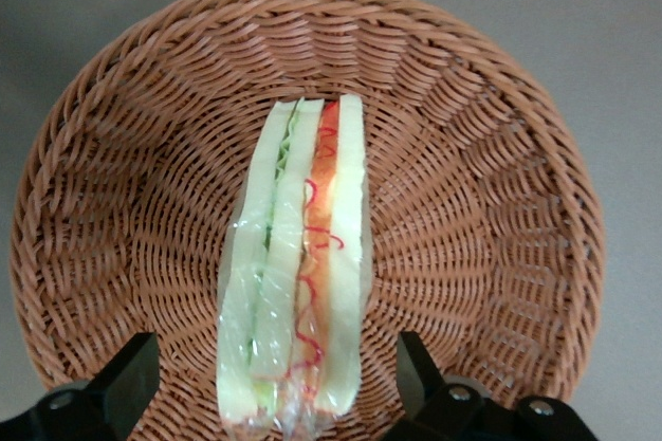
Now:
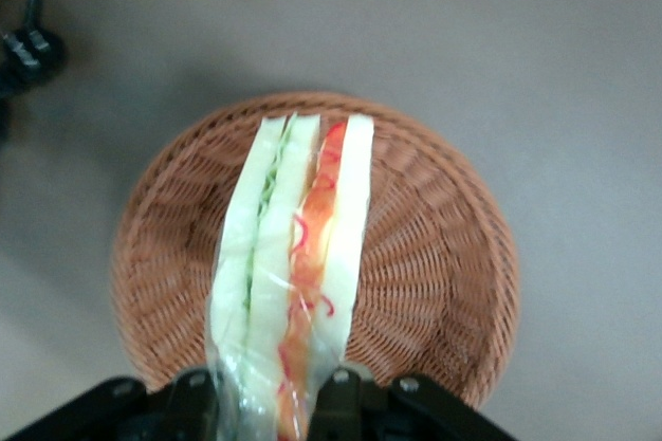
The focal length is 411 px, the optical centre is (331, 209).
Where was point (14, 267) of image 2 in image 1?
out of view
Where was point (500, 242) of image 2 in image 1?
[585, 217]
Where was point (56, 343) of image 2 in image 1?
out of view
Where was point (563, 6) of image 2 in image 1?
out of view
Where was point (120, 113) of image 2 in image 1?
[45, 10]
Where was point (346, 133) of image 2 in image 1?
moved
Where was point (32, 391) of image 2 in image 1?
out of view
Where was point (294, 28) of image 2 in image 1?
out of view
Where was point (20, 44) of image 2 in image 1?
out of view
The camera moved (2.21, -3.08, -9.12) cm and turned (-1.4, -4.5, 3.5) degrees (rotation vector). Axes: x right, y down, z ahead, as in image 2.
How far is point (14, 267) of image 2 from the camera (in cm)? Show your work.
In image 1: out of view, so can't triangulate
Depth ~ 37.0 cm
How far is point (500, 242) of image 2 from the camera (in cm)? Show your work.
In image 1: (585, 217)
Lens distortion: small
Without the rotation = (585, 217) rotated by (1.4, 4.5, -3.5) degrees = (632, 190)
Shift in x = 632 - 500 = 132 px
Pixels from centre = 632 - 331 = 301 px
Depth = (focal length * move right - pixels from centre * move ahead) / shift = (411 * 2.21 - 301 * (-9.12)) / 132 = (908.31 - (-2745.12)) / 132 = 3653.43 / 132 = 27.7 cm
